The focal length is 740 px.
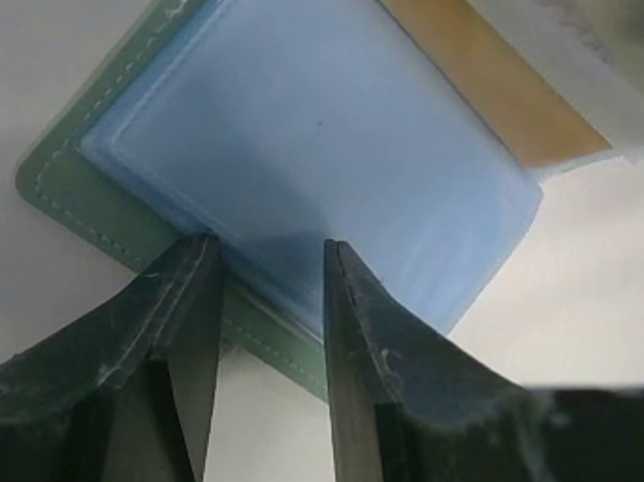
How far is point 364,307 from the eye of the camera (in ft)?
0.337

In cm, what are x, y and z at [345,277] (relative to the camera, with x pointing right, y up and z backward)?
(0.3, -0.6, -11.6)

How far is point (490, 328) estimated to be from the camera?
0.207 m

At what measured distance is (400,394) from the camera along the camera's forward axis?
0.073 metres

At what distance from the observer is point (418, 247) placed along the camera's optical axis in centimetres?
17.5

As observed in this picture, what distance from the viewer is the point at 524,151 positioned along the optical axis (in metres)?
0.175

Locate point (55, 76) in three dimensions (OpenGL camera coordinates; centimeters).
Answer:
(-4.8, 2.9, -12.8)

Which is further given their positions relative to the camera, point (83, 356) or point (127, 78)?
point (127, 78)

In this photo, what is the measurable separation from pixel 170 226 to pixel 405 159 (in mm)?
54

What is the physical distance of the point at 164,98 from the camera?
0.136m

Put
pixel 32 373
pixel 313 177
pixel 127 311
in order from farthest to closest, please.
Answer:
pixel 313 177 > pixel 127 311 > pixel 32 373

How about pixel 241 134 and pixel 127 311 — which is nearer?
pixel 127 311

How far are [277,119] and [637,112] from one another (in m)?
0.074

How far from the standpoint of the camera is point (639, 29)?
0.136m

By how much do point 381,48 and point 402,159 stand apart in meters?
0.025

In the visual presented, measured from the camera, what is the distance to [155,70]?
0.440 feet

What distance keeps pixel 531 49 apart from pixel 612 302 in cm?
11.0

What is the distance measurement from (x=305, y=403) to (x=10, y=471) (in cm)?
13.9

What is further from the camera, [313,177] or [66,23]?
[313,177]

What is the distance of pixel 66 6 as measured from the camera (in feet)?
0.407

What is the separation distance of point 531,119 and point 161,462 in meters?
0.113

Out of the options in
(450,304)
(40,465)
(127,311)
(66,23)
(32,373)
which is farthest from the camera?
(450,304)

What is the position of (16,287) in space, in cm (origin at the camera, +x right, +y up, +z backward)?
(-5.9, -0.9, -13.8)
